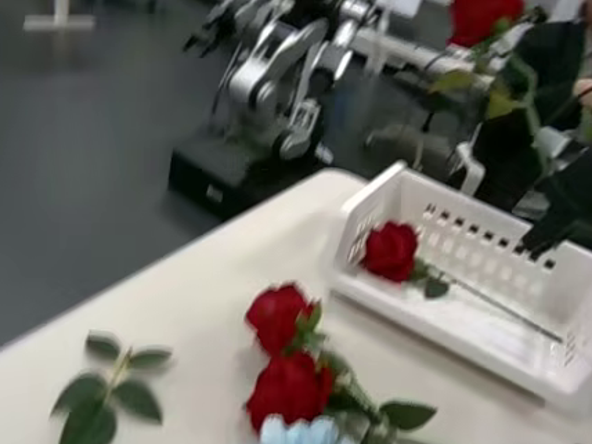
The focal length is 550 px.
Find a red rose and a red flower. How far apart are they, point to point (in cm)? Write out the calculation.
Red rose: pixel (293, 387), depth ≈ 48.9 cm
Red flower: pixel (393, 249), depth ≈ 75.1 cm
Offset in the image plane ≈ 19.8 cm
Depth offset = 75.1 − 48.9 = 26.2 cm
Distance = √(offset in the image plane² + depth offset²) = √(19.8² + 26.2²) = 32.8 cm
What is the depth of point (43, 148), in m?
2.514
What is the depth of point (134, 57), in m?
3.932
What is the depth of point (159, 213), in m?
2.315
